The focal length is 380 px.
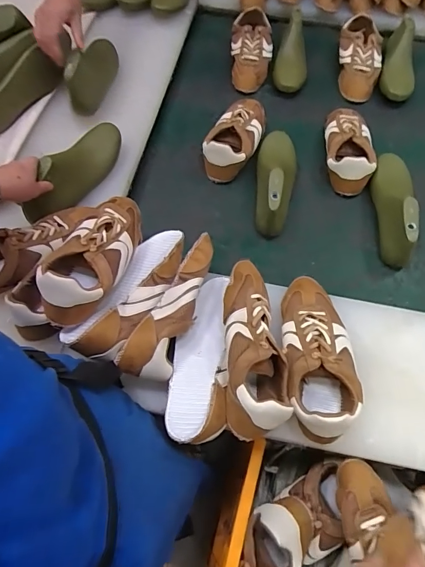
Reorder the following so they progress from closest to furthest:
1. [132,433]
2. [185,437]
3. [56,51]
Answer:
[132,433]
[185,437]
[56,51]

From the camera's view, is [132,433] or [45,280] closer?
[132,433]

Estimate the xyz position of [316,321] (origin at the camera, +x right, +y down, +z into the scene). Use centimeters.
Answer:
(16.1, 5.9, 58.9)

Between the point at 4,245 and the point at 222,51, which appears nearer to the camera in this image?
the point at 4,245

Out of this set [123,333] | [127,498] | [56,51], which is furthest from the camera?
[56,51]

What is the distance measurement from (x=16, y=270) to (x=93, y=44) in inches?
23.66

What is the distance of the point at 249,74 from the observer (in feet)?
3.076

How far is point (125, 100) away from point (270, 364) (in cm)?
69.2

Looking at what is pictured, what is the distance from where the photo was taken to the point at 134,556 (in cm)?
36.8

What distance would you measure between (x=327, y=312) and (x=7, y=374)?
0.476 meters

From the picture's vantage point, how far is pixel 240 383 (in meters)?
0.485

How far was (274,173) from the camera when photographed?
713 mm

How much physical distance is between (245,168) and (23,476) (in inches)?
27.88

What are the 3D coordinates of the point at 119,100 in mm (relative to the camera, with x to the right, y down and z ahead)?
(-212, -418, 866)

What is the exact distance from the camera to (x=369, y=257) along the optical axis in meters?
0.752

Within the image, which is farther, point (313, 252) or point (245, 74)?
point (245, 74)

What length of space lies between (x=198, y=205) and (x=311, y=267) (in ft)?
0.873

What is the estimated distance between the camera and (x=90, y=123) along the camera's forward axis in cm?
83.0

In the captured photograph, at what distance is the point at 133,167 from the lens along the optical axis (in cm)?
78.9

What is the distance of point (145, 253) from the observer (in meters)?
0.643

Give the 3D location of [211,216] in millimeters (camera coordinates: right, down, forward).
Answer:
(-3, -140, 792)

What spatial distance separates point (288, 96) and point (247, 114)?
0.184 m

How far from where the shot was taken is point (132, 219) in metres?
0.633
